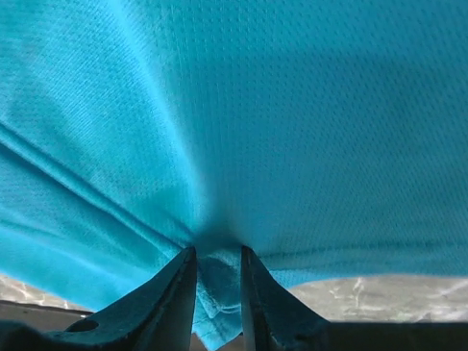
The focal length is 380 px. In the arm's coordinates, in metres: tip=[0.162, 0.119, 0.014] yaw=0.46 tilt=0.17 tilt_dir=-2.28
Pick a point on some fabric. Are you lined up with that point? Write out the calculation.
Fabric: at (334, 127)
Spot straight below the gripper: (217, 256)
Gap right in the picture ≈ 0.032 m
Gap up in the picture ≈ 0.067 m
Picture right, in the arm's axes = (cos(yaw), sin(yaw)) = (cos(0.46), sin(0.46)) = (0.896, 0.444)
Picture up, in the arm's axes = (-sin(yaw), cos(yaw)) = (-0.444, 0.896)
Move = gap right * picture right + gap up * picture up = 0.032 * (0.896, 0.444) + 0.067 * (-0.444, 0.896) = (-0.001, 0.074) m
Goal = tip + move = (0.162, 0.119) + (-0.001, 0.074) = (0.161, 0.193) m
Distance to move = sqrt((-0.001)^2 + 0.074^2) = 0.074 m
Lined up (within 0.02 m)? 0.074 >= 0.02, so no
